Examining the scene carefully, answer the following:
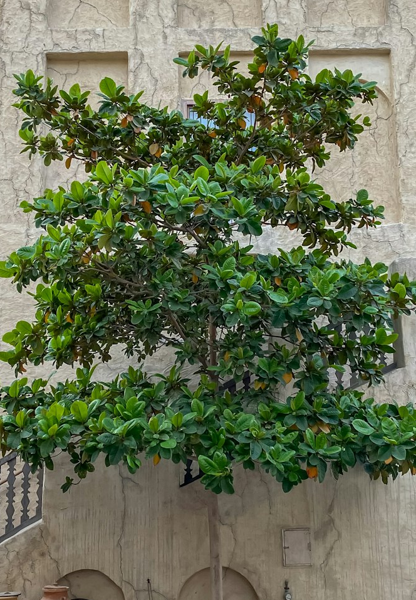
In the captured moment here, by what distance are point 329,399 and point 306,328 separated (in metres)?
0.69

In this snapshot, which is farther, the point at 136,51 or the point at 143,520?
the point at 136,51

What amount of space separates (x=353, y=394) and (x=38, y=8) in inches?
288

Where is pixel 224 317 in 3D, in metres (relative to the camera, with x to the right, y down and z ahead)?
(0.14, 0.15, 6.74)

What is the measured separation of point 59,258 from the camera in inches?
266

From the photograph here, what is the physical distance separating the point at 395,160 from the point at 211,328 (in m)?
4.48

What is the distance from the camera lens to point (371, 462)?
709 centimetres

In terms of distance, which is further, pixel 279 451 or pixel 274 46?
pixel 274 46

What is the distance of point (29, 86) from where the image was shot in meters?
7.83

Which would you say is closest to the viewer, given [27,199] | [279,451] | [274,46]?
[279,451]

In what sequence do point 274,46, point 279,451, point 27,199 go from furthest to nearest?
point 27,199
point 274,46
point 279,451

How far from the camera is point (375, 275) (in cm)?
701

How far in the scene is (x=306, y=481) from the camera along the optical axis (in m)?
9.09

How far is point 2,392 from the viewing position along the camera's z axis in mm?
7462

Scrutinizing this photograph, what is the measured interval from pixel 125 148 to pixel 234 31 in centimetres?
389

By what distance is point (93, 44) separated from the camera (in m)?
11.0

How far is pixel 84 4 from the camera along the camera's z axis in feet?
37.6

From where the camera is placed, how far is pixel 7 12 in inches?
440

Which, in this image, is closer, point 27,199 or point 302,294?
point 302,294

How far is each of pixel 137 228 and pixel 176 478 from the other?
375 cm

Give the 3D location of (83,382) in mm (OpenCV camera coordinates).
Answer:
(-1180, 781, 7458)

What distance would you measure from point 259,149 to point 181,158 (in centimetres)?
83

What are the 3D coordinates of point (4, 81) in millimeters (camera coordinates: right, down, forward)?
(-2773, -2983, 10856)
